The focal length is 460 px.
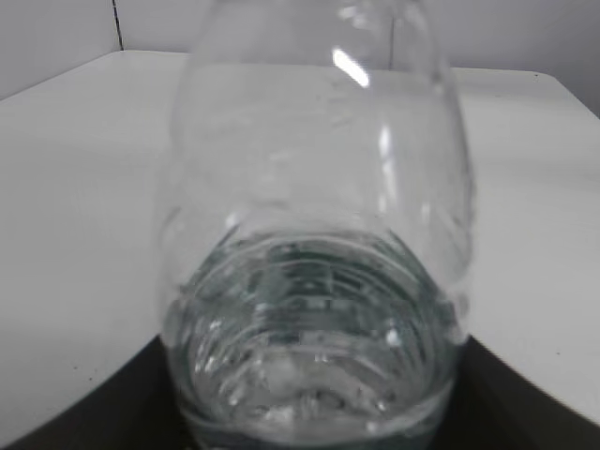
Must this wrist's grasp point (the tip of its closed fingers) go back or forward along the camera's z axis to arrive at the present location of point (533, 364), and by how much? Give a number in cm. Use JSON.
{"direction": "forward", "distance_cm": 7.9}

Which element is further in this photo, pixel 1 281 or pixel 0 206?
pixel 0 206

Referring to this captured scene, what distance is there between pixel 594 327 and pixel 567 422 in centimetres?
17.6

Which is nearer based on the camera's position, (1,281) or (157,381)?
(157,381)

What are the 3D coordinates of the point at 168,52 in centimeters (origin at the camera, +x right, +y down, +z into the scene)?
(-17.4, -20.9, 61.4)

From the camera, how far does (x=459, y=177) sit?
13.40 inches

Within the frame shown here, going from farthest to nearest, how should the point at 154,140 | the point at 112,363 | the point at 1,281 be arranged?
1. the point at 154,140
2. the point at 1,281
3. the point at 112,363

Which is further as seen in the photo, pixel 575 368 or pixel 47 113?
pixel 47 113

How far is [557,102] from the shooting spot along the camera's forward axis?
47.1cm

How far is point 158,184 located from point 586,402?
27.3cm

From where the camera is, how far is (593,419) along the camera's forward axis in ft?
0.583

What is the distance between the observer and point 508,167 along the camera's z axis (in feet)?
1.155

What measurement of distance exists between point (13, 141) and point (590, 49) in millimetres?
603

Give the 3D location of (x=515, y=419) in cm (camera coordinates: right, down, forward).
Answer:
(3.4, 3.3, 7.3)

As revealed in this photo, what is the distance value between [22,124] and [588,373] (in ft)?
1.470

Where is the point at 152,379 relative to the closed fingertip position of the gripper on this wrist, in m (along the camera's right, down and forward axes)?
(-0.030, -0.004, -0.034)

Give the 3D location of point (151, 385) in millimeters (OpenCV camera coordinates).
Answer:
(-27, 32, 84)

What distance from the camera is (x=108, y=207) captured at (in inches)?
11.77

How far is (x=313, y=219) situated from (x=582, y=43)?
17.55 inches

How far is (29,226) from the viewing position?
0.922 ft

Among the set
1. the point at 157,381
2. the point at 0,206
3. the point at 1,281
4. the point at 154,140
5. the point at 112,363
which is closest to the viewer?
the point at 157,381

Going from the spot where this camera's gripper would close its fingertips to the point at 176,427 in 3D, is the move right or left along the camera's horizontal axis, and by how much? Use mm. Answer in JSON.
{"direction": "left", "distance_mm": 28}

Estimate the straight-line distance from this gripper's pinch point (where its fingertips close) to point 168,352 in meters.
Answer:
0.039

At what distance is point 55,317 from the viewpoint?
0.718ft

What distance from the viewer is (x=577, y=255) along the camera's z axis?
0.263m

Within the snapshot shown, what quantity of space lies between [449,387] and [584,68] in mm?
582

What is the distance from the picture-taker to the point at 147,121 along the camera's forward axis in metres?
0.421
